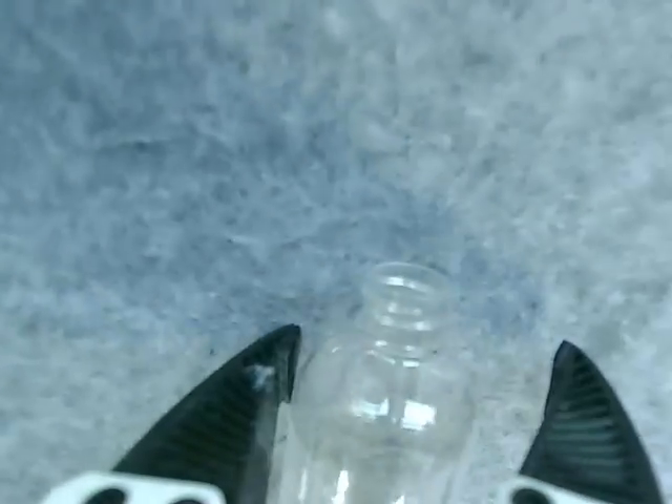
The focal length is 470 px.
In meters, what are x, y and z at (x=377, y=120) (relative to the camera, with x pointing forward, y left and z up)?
(0.104, -0.007, 0.029)

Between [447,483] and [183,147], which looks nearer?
[183,147]

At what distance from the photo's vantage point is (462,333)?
12.3 centimetres

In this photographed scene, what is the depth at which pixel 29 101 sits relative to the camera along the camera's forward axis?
100 mm

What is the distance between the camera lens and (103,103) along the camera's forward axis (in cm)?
10.1

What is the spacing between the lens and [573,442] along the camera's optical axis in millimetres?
84

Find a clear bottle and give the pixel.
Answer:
[382,404]

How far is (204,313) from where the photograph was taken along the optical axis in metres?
0.12

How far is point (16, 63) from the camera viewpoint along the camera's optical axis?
9.7 centimetres

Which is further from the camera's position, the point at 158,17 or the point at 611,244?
the point at 611,244

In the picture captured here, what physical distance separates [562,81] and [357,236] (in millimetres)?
56

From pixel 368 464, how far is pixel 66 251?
3.70 inches

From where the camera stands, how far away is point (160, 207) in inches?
4.27

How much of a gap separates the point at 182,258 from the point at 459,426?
8.5 centimetres

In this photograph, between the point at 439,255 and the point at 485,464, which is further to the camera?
the point at 485,464

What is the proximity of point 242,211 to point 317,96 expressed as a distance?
0.03 meters

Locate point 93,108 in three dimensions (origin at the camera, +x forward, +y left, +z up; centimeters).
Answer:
(10.1, 5.4, 3.1)

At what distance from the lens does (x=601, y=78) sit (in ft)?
0.34
